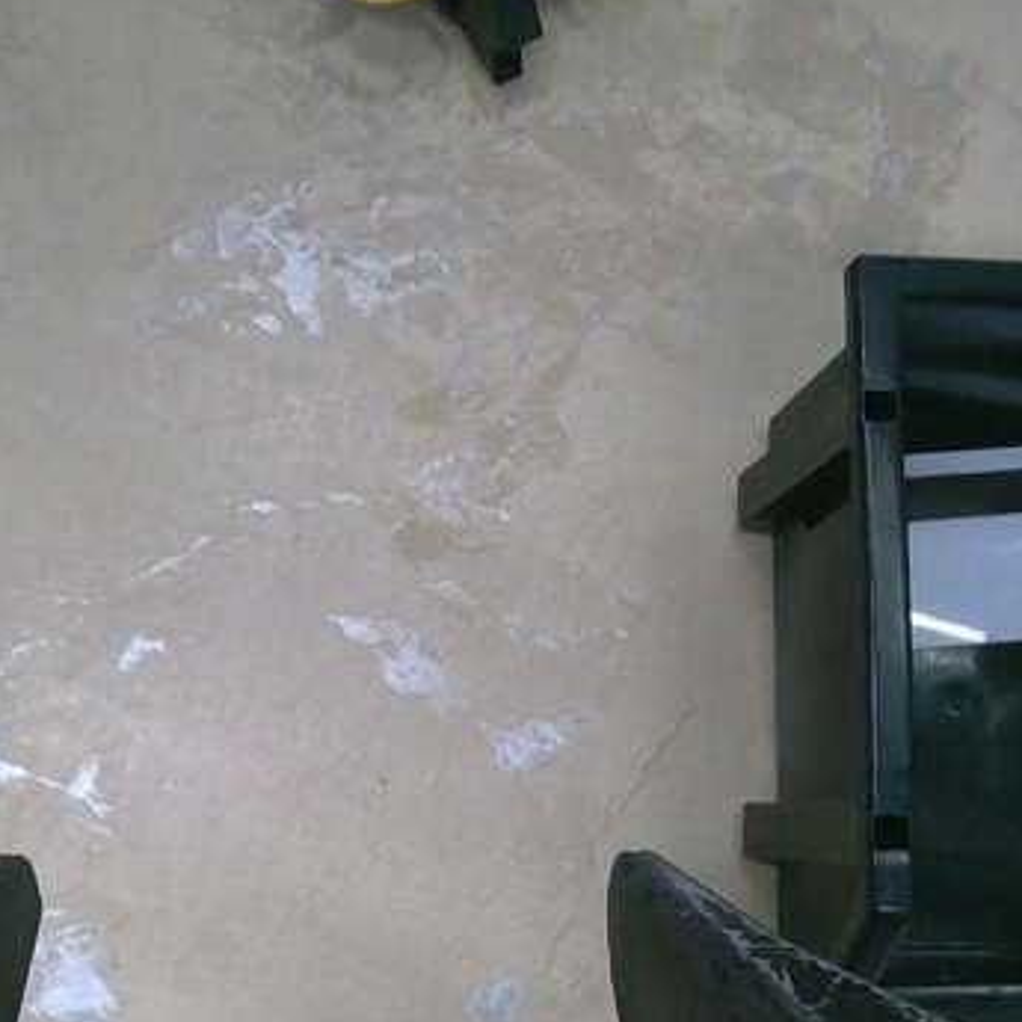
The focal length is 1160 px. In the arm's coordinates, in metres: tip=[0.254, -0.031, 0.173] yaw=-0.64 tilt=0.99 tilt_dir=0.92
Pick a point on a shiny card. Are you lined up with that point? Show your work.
Shiny card: pixel (1005, 585)
Going straight down, the gripper lands at: (335, 875)
Gap right in the image ≈ 0.184 m
Gap up in the image ≈ 0.078 m
Image right, in the arm's axes = (cos(yaw), sin(yaw)) = (cos(-0.64), sin(-0.64)) = (0.802, -0.597)
Image up, in the arm's axes = (-sin(yaw), cos(yaw)) = (0.597, 0.802)
Move = gap right × image right + gap up × image up = 0.184 × (0.802, -0.597) + 0.078 × (0.597, 0.802) = (0.194, -0.047) m
Target = tip + move = (0.254, -0.031) + (0.194, -0.047) = (0.448, -0.078) m
Distance to move = √(0.194² + (-0.047)²) = 0.200 m
Lined up (within 0.02 m)? 0.200 ≥ 0.02, so no
